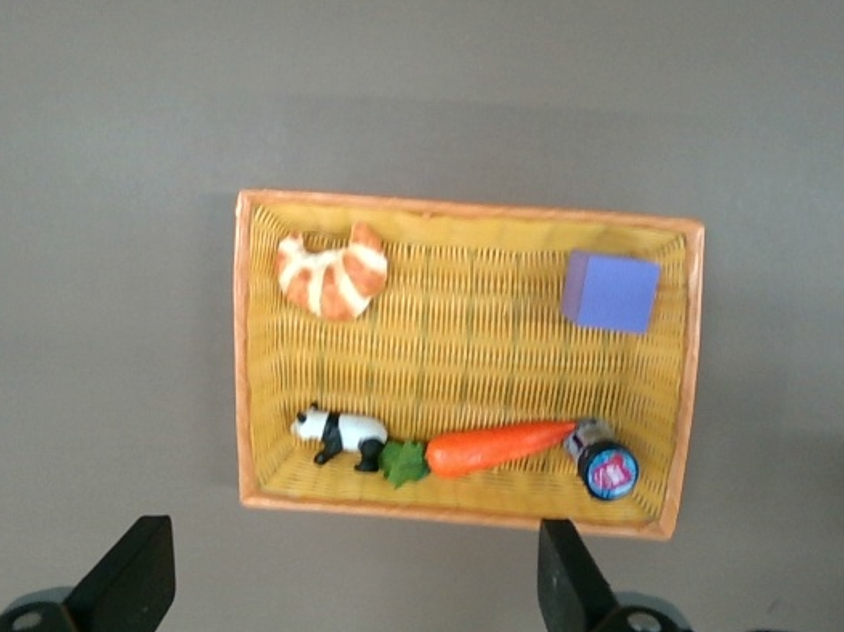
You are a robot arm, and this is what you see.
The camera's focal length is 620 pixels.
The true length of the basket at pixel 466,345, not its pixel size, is 40.1 cm.
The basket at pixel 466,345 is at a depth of 59.9 cm.
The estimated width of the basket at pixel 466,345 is 28.0 cm.
